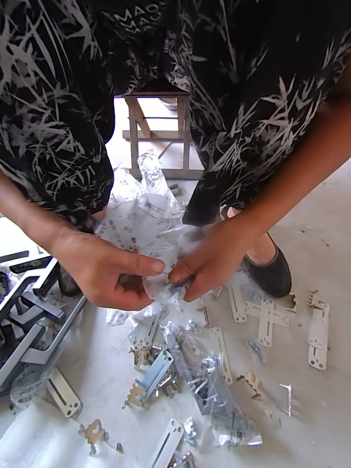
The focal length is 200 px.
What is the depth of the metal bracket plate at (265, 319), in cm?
41.7
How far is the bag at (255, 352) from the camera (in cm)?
38.6
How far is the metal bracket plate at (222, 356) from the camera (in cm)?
38.7
